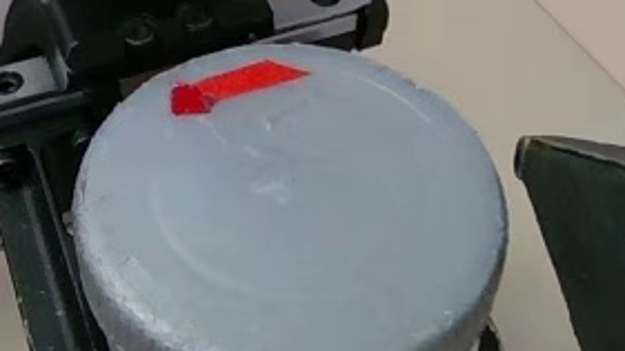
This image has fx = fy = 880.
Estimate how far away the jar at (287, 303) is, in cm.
9.0
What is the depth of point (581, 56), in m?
0.410
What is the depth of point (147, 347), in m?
0.086
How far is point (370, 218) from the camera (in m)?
0.094
